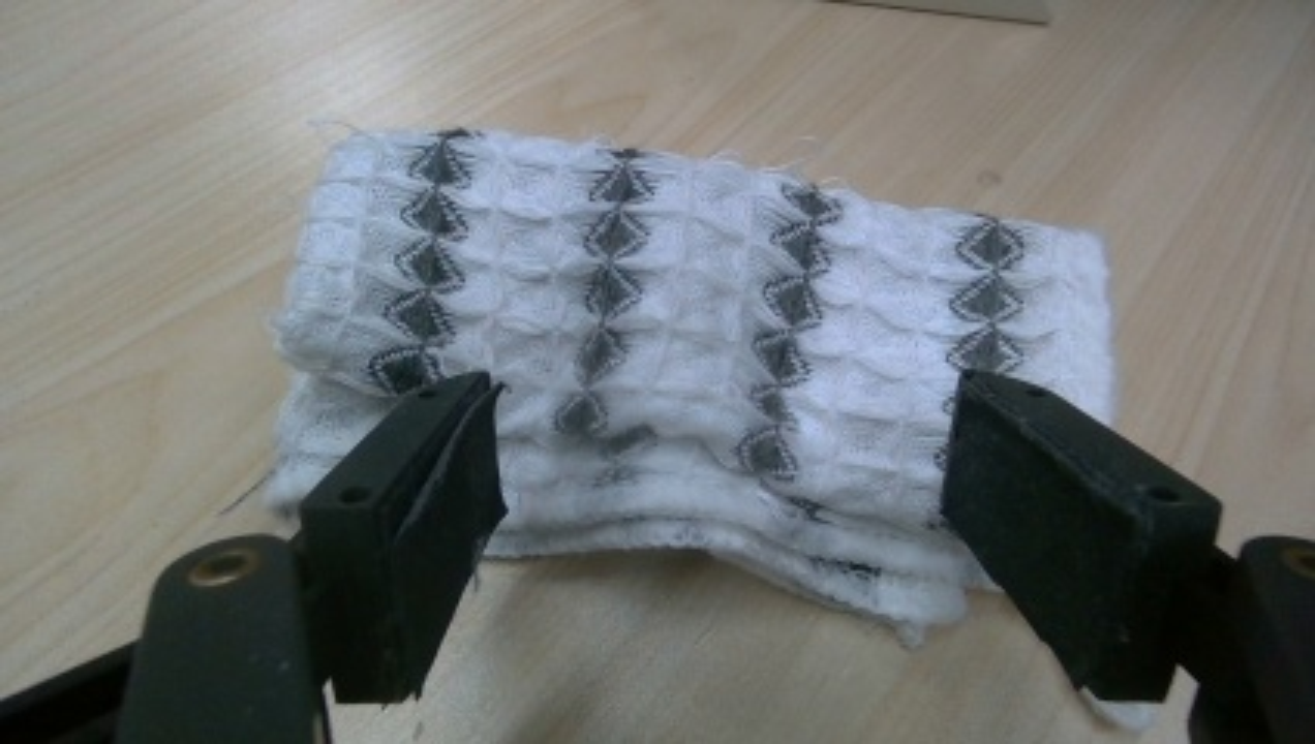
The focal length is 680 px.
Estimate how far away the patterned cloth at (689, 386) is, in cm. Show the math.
Real span ~ 6.7 cm
Edges: (657, 547), (734, 165)
Span in the image = sqrt((734 - 657)**2 + (547 - 165)**2) = 390 px
Depth = focal length * real span / span in the image = 680 * 6.7 / 390 = 11.7 cm
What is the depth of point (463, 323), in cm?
11.7
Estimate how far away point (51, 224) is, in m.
0.16
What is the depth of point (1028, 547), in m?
0.08
